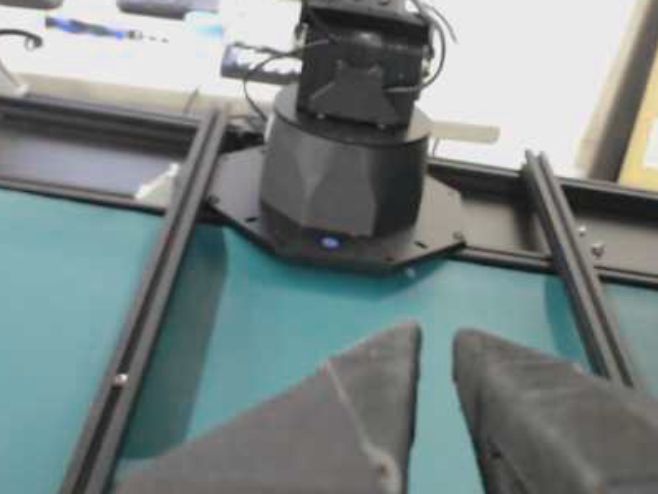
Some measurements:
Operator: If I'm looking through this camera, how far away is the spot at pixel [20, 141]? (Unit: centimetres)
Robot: 91.8
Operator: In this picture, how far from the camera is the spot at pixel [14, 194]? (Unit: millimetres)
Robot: 832
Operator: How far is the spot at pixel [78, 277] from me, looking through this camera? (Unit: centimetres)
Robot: 73.7
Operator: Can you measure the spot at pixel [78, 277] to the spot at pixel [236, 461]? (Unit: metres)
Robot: 0.669
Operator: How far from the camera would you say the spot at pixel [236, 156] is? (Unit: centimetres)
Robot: 90.9
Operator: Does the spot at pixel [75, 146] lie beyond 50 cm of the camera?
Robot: yes
